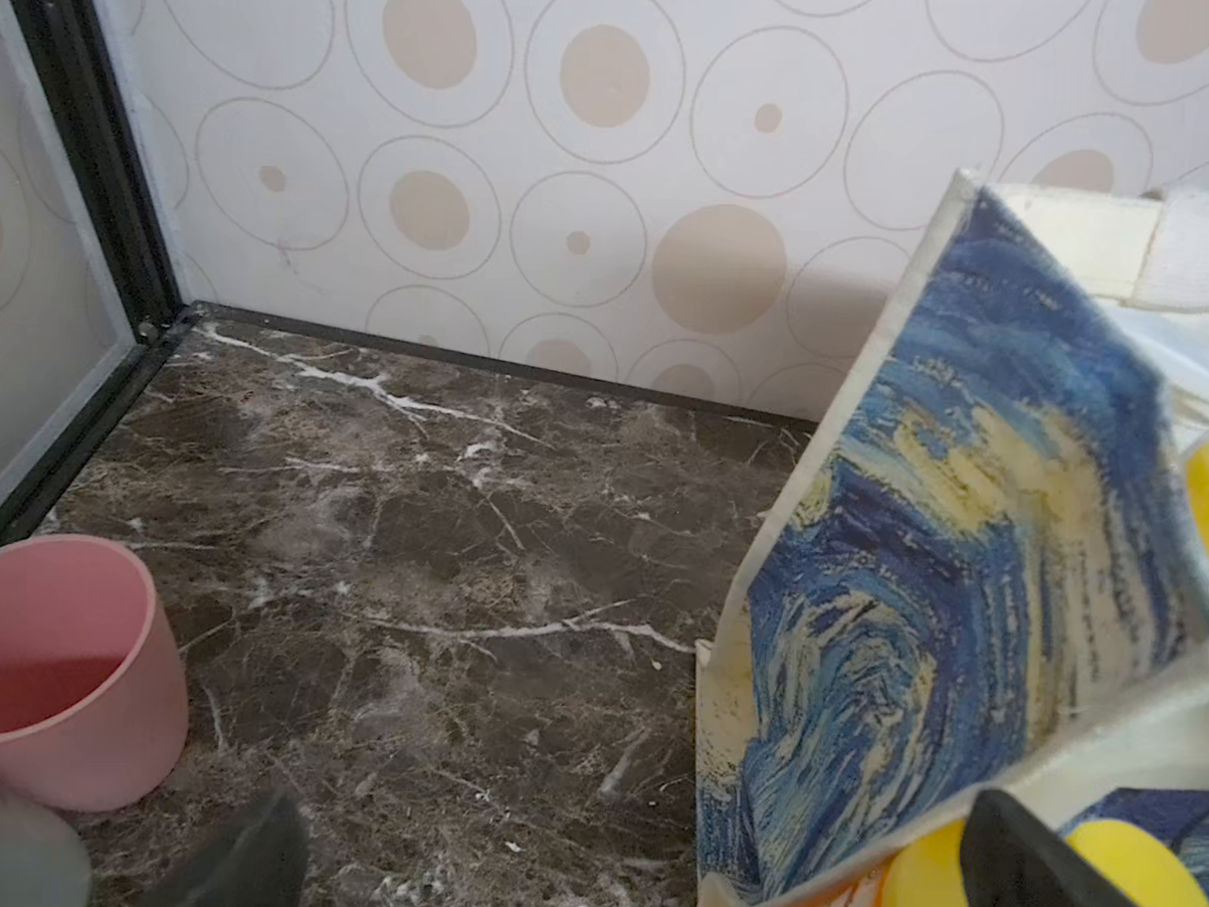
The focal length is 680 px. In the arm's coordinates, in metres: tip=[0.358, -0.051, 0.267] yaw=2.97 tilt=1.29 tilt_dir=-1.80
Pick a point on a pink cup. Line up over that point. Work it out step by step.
Pink cup: at (31, 667)
Where the gripper would land: below the picture
Error right in the picture ≈ -0.215 m
Error up in the picture ≈ 0.111 m
Picture right, in the arm's axes = (cos(yaw), sin(yaw)) = (cos(2.97), sin(2.97)) = (-0.985, 0.171)
Picture up, in the arm's axes = (-sin(yaw), cos(yaw)) = (-0.171, -0.985)
Move = error right × picture right + error up × picture up = -0.215 × (-0.985, 0.171) + 0.111 × (-0.171, -0.985) = (0.193, -0.146) m
Target = tip + move = (0.358, -0.051) + (0.193, -0.146) = (0.551, -0.197) m
Distance to move = √(0.193² + (-0.146)²) = 0.242 m
Lined up already (within 0.02 m)? 0.242 ≥ 0.02, so no
